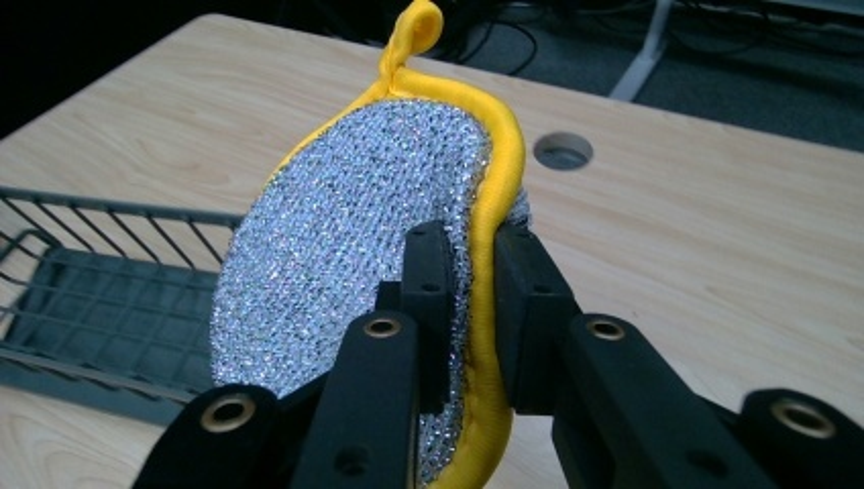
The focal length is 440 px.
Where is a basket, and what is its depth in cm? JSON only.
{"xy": [113, 263], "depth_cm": 33.2}
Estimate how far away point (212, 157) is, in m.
0.422
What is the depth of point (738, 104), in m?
1.304
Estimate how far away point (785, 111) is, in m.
1.268
